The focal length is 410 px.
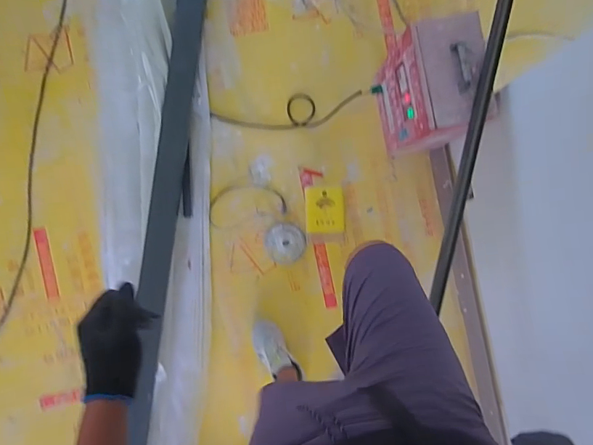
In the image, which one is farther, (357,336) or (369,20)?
(369,20)

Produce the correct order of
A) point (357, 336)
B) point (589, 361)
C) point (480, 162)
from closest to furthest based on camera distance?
point (357, 336), point (589, 361), point (480, 162)

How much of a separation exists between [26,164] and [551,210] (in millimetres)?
1609

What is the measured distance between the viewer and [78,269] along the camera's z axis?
4.614ft

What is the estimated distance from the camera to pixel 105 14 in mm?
1368

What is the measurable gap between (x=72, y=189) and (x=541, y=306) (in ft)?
4.86

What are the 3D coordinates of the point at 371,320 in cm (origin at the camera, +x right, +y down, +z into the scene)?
(12.5, 16.5, 67.7)

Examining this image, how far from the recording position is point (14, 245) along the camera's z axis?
141.0cm

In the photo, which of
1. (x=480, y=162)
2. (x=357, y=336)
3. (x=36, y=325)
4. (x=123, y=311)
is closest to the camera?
(x=123, y=311)

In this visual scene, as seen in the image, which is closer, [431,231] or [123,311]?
[123,311]

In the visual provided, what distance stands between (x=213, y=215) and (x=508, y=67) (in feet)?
3.66

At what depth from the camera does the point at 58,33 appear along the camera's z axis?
4.674ft

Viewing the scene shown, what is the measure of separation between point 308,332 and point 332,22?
1109mm

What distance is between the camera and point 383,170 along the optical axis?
1502 millimetres

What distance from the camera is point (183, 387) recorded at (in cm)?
138.9

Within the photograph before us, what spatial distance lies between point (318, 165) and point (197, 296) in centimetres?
64.3

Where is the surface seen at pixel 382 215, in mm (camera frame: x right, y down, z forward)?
(316, -21, 1504)

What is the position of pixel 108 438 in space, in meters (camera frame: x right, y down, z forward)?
(-0.217, 0.248, 0.450)

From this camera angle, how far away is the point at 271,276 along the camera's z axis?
1.48 m

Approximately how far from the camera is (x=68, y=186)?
140.2 centimetres

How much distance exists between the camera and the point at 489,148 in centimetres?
121.8

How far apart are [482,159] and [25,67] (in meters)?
1.54

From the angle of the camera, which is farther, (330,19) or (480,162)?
(330,19)
